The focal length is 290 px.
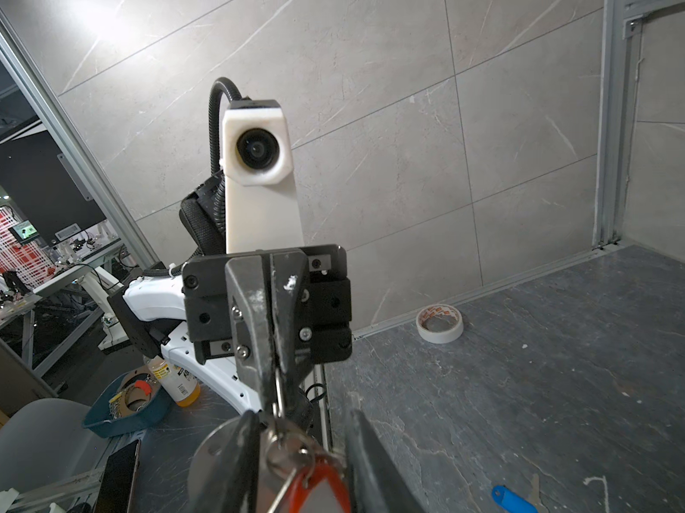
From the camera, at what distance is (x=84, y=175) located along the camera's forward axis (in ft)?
1.74

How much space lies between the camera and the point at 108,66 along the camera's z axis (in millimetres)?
488

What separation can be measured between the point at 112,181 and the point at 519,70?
2.818 feet

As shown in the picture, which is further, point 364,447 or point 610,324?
point 610,324

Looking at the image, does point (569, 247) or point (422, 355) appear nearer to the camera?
point (422, 355)

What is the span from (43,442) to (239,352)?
3.702 feet

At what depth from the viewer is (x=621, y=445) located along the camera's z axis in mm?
424

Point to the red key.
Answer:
(319, 486)

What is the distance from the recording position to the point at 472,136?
65.5 cm

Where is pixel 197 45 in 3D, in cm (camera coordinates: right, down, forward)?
(-26.9, -36.6, 50.2)

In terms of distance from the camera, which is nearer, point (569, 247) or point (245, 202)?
point (245, 202)

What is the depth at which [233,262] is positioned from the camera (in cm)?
14.9

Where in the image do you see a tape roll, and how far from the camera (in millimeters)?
(440,323), 673 millimeters

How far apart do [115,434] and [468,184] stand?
102.1 cm

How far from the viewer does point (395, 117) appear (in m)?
0.61

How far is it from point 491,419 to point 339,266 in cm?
44.2

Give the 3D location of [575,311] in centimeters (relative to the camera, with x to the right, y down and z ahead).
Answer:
(42.8, 9.6, 61.0)

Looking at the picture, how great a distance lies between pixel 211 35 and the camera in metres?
0.50

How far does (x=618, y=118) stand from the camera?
66.4 centimetres

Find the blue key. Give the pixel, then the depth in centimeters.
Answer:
[512,499], 39.8 centimeters
